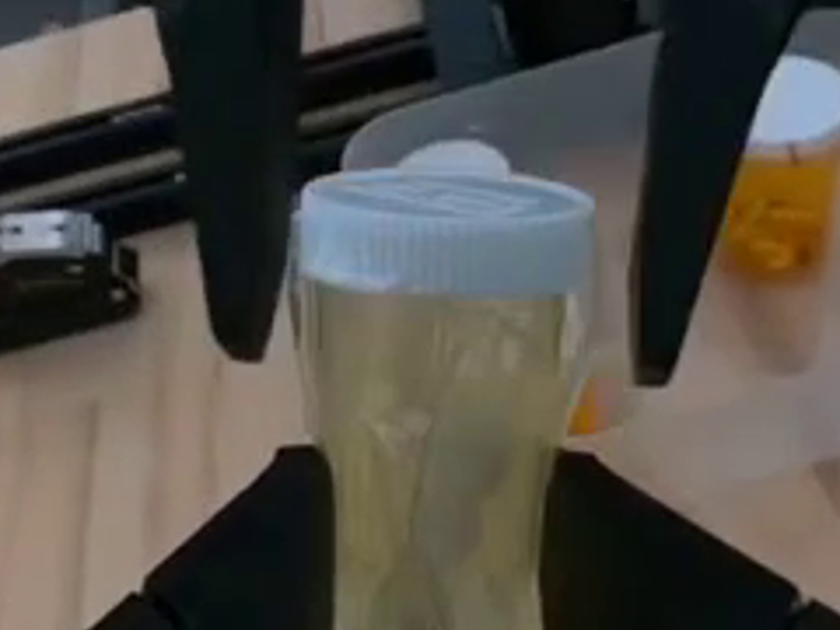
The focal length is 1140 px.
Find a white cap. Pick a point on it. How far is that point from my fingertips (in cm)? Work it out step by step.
Where the fingertips would meet: pixel (456, 518), depth ≈ 11.0 cm
White cap: pixel (407, 232), depth ≈ 10.6 cm
Ahead = object depth − fingertip depth = 10.6 − 11.0 = -0.4 cm
Right of the fingertips ≈ -0.5 cm
Down from the fingertips ≈ -2.7 cm
Distance = √(ahead² + right² + down²) = √((-0.4)² + (-0.5)² + (-2.7)²) = 2.8 cm
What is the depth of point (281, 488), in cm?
9.5
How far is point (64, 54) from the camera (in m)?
0.621
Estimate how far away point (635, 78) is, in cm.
40.2
